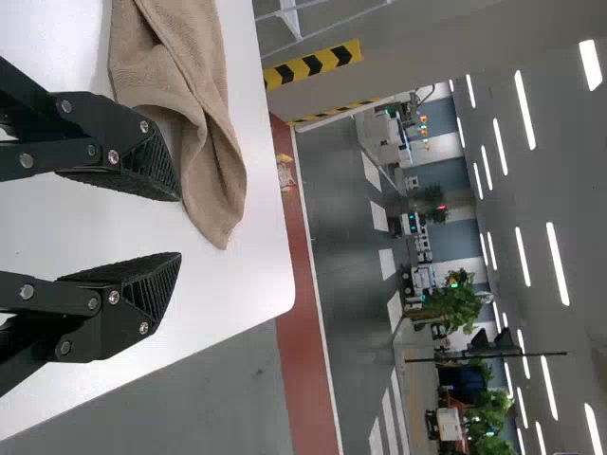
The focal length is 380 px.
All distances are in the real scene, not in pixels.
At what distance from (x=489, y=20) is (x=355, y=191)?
3574mm

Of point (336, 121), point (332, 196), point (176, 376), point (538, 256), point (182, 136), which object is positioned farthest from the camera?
point (538, 256)

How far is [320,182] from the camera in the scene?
3896 mm

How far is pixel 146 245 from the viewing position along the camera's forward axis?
32.2 centimetres

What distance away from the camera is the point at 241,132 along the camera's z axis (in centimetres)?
53.0

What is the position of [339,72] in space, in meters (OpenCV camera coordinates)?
(0.202, -0.990, 2.407)

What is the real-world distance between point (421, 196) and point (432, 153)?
4.201ft

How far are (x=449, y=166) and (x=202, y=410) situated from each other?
10.313 m

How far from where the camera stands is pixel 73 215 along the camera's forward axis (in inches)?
10.30

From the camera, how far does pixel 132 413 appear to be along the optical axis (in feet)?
4.031

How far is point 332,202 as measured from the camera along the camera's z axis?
4229mm

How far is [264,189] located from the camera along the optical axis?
56.5cm

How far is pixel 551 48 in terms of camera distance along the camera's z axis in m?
2.517

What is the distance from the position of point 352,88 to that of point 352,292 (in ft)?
8.091

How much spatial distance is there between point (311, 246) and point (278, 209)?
2669 millimetres

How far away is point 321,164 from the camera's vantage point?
159.94 inches

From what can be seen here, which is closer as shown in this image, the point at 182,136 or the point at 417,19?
the point at 182,136

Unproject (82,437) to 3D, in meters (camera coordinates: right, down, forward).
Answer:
(-0.645, 0.608, 1.057)

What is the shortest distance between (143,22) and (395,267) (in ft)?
27.468

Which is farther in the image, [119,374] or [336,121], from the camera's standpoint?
[336,121]

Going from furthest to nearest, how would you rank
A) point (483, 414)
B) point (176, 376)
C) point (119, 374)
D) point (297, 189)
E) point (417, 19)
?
1. point (483, 414)
2. point (297, 189)
3. point (417, 19)
4. point (176, 376)
5. point (119, 374)

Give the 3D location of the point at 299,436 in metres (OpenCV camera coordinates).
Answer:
(-0.055, 1.353, 2.368)

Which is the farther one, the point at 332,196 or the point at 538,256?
the point at 538,256
